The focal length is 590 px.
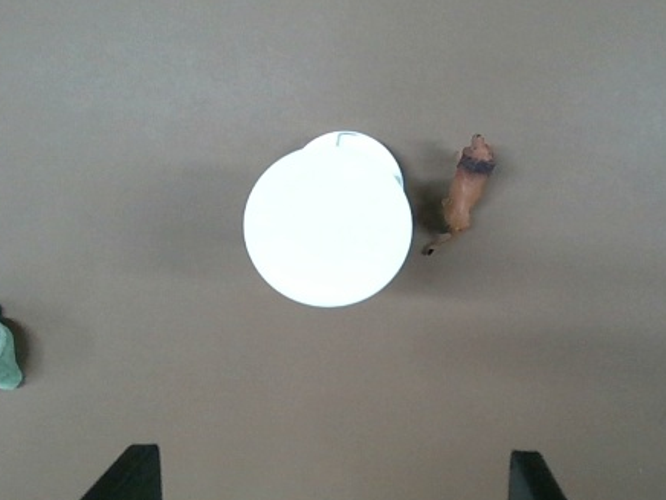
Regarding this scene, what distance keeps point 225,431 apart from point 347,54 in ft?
1.429

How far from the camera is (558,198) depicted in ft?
1.996

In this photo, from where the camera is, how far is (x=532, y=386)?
641 millimetres

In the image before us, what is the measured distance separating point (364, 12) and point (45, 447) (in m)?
0.603

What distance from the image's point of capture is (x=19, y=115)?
64.6cm

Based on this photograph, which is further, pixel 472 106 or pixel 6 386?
pixel 6 386

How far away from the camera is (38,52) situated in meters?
0.634

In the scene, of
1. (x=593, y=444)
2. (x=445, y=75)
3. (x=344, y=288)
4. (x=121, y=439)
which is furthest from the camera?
(x=121, y=439)

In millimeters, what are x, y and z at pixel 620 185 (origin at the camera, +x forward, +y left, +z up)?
(601, -302, 67)

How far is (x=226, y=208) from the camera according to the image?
2.105ft

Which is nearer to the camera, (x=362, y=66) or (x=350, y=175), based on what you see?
(x=350, y=175)

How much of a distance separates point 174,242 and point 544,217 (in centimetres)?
39.6

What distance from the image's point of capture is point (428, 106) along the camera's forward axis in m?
0.607

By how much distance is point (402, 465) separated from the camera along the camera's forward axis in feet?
2.192

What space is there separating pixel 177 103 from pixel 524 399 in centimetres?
49.2

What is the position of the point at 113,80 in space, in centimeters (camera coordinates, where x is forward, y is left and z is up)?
(63.2, 22.6, 17.6)

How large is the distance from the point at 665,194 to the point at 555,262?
0.133 meters

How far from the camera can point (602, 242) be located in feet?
2.004

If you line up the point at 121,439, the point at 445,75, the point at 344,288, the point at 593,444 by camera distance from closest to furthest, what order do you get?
the point at 344,288 → the point at 445,75 → the point at 593,444 → the point at 121,439

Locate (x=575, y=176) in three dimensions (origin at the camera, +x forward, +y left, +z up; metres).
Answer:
(0.604, -0.253, 0.077)

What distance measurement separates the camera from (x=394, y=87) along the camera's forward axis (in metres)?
0.607

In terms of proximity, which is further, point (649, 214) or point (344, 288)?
point (649, 214)

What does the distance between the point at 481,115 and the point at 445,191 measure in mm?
87
